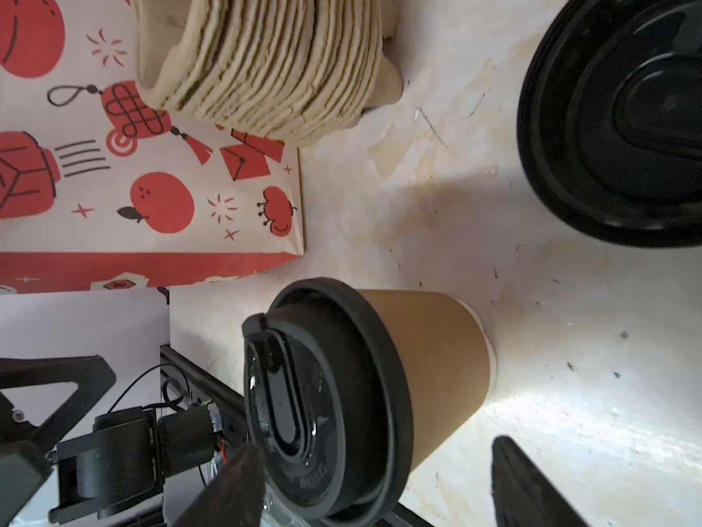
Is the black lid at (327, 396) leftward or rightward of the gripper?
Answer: left
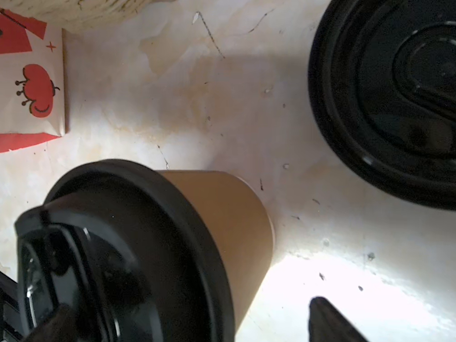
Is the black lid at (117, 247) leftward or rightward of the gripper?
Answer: left
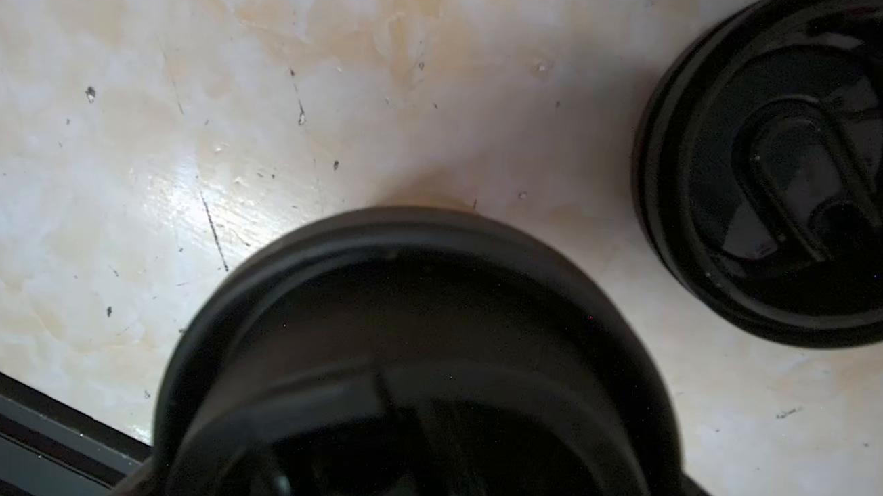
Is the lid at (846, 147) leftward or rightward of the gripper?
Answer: right
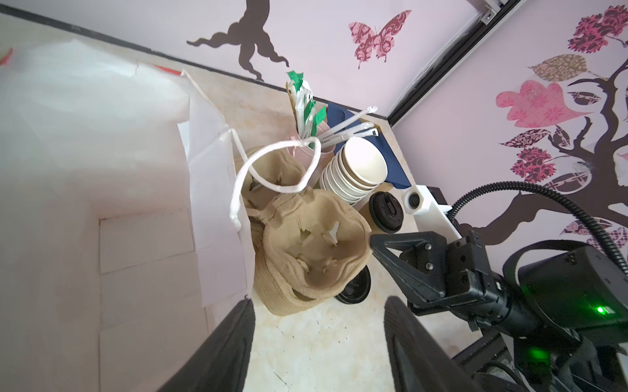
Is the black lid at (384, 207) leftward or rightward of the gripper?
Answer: right
